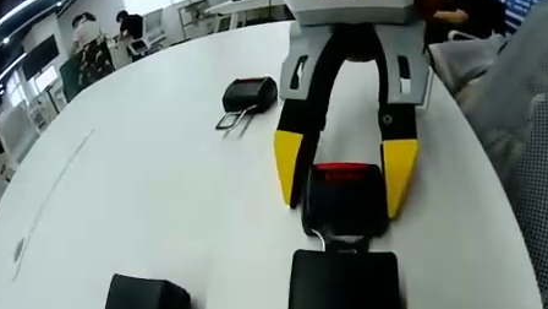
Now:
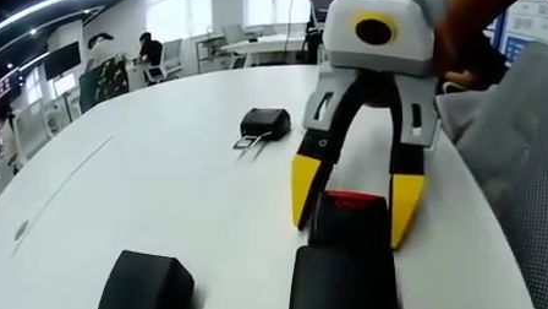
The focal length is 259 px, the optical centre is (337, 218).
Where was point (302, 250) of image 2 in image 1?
[299, 255]
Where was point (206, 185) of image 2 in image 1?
[192, 172]
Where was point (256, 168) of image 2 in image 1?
[243, 145]
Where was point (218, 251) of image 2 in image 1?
[210, 249]
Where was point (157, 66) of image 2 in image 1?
[139, 39]
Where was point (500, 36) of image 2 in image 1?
out of view
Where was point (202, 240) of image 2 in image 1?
[193, 238]
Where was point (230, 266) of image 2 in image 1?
[224, 265]
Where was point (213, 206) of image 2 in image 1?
[201, 196]
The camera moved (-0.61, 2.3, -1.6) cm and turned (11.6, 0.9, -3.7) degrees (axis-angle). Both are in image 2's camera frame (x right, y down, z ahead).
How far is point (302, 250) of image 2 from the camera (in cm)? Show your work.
Match in image 1: (299, 255)
Lens distortion: small
Corrected for the turn = (299, 255) rotated by (-11.6, -0.9, 3.7) degrees = (289, 308)
Disparity in y = 308 - 250 = 58 px
Pixels from centre = 308 - 218 = 90 px
Depth = (focal length * move down - pixels from centre * move ahead) / disparity = (259 * 2.3 - 90 * (-1.6)) / 58 = (595.7 - (-144)) / 58 = 739.7 / 58 = 12.8 cm
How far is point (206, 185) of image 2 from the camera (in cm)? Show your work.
Match in image 1: (192, 172)
Lens distortion: too large to triangulate
Depth ≈ 21.7 cm
